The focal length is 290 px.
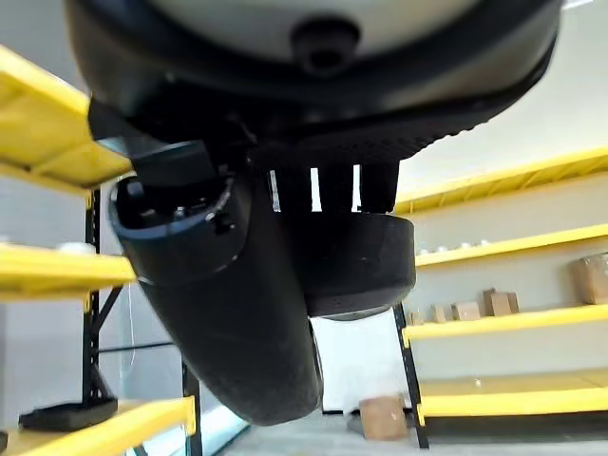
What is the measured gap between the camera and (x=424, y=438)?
131.9 cm

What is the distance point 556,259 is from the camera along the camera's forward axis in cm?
147.7

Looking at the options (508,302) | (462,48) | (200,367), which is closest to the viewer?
(462,48)

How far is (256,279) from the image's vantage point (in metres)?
0.062

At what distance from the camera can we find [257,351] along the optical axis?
70mm

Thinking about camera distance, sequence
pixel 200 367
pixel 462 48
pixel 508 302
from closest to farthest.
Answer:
1. pixel 462 48
2. pixel 200 367
3. pixel 508 302

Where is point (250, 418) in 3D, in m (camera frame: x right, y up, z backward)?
(-0.016, -0.054, -0.086)

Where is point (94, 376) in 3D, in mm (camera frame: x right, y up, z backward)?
(-684, -459, -943)

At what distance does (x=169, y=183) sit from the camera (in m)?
0.062

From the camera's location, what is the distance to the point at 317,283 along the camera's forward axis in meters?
0.090

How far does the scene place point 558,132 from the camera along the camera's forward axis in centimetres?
151.9

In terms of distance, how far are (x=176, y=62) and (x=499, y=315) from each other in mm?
1703

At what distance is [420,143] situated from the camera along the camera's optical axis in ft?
0.250

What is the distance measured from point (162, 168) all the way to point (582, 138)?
6.990ft

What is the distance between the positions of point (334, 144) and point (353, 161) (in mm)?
23

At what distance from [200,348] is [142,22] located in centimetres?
6.3

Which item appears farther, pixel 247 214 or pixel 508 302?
pixel 508 302

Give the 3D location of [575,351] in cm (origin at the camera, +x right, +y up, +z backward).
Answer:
(140.3, -58.7, -144.9)

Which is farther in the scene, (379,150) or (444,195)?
(444,195)

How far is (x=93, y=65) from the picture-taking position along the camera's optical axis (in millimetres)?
49

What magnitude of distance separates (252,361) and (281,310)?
0.052 feet

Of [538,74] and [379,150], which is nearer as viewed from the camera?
[538,74]
